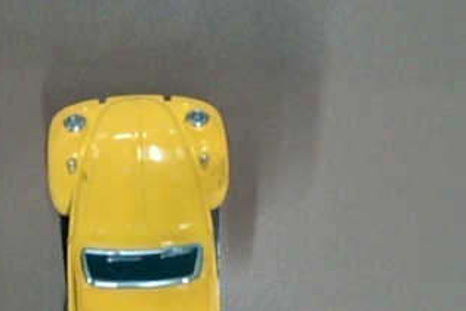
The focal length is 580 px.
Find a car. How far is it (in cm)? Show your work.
Position in the image: (142, 280)
Opposite edges: (65, 267), (218, 267)
Apparent span = 218 - 65 = 153 px
Physical span ≈ 3.9 cm
Distance from the camera = focal length × physical span / apparent span = 580 × 3.9 / 153 = 14.8 cm
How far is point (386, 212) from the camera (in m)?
0.181
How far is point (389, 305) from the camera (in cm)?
19.1
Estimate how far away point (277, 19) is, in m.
0.161
